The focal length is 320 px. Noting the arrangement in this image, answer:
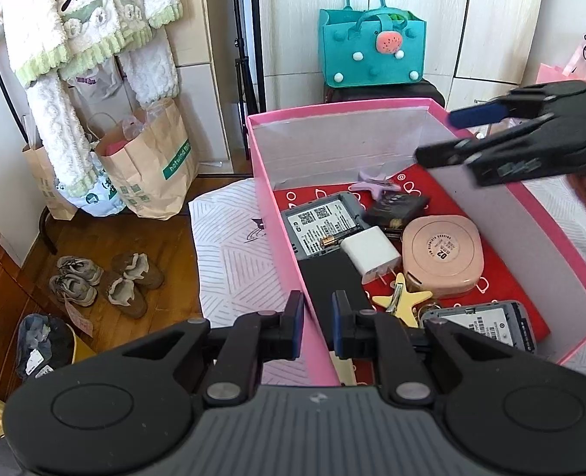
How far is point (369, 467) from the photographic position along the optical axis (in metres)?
0.041

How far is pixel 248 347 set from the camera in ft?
0.264

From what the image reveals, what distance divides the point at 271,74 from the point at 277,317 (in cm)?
103.3

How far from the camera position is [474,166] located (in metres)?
0.161

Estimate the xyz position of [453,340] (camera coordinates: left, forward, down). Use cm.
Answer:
(-4.4, 7.8, 2.9)

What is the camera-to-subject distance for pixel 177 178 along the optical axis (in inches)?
40.91

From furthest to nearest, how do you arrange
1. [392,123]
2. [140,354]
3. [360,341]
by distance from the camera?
1. [392,123]
2. [360,341]
3. [140,354]

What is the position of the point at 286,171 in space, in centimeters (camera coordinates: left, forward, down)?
(0.7, 33.4, -7.0)

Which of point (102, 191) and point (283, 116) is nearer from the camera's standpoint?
point (283, 116)

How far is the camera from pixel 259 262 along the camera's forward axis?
29.0 cm

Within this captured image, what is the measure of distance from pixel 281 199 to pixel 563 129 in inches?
10.46

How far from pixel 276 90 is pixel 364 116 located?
2.653ft

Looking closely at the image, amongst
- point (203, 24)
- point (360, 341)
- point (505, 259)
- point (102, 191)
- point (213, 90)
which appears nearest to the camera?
point (360, 341)

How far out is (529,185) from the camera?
1.241ft

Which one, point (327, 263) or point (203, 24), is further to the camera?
point (203, 24)

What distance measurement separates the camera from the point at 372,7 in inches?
31.43

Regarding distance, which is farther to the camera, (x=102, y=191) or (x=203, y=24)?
(x=102, y=191)

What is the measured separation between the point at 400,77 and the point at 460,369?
952mm

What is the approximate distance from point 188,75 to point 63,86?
565 millimetres

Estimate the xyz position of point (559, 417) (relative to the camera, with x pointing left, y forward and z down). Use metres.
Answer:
(-0.051, 0.039, 0.037)

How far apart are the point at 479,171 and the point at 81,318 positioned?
1.170 metres

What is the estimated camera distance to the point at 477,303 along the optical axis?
0.240m

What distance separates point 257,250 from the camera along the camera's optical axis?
0.981 ft
